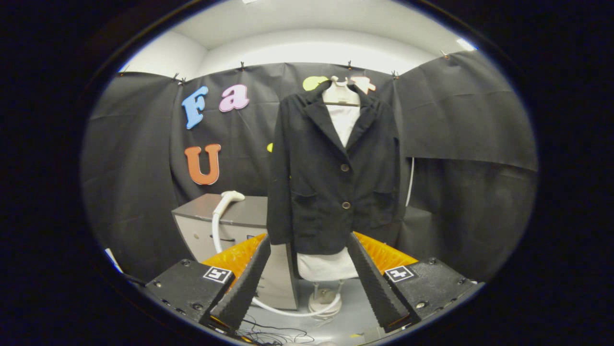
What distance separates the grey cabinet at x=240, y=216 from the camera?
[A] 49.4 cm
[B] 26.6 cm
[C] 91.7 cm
A
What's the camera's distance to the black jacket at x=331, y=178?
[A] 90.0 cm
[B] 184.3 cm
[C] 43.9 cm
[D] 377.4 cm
C
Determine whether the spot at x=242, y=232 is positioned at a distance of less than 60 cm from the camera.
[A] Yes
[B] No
A
